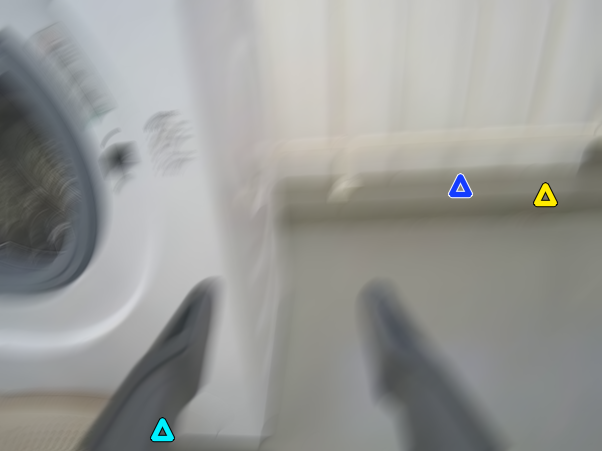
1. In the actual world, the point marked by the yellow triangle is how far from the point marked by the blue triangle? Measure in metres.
It's about 0.234 m.
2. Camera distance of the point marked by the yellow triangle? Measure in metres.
It's 1.111 m away.
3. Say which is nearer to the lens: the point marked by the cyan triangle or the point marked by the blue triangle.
The point marked by the cyan triangle.
